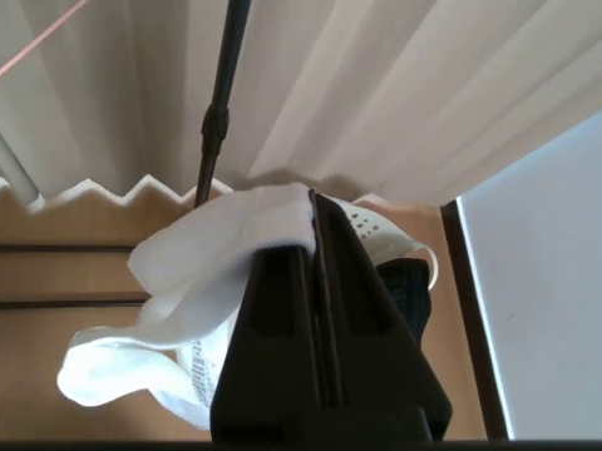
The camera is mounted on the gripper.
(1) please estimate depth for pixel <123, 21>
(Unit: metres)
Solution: 0.718 m.
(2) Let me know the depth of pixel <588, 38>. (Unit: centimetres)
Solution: 79.3 cm.
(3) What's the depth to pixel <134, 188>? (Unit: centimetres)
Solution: 129.1 cm.
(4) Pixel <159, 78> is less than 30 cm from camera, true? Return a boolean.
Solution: False
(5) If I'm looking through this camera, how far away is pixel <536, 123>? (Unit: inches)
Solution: 42.2 in.
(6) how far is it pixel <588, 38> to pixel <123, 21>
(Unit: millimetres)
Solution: 860 mm.
